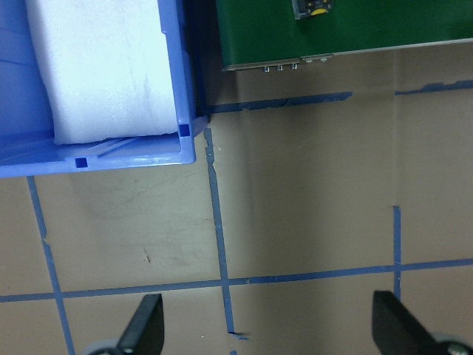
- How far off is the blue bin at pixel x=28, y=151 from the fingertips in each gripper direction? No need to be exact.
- 24 centimeters to the left, 6 centimeters up and 21 centimeters forward
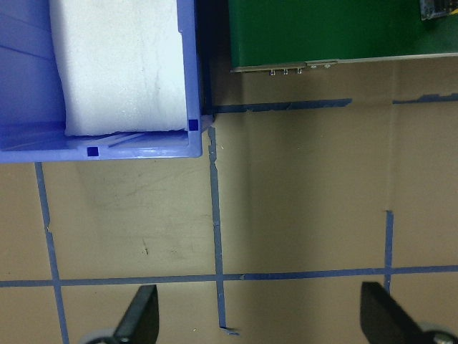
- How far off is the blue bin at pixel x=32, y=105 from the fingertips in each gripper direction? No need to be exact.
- 23 centimeters to the left, 11 centimeters up and 21 centimeters forward
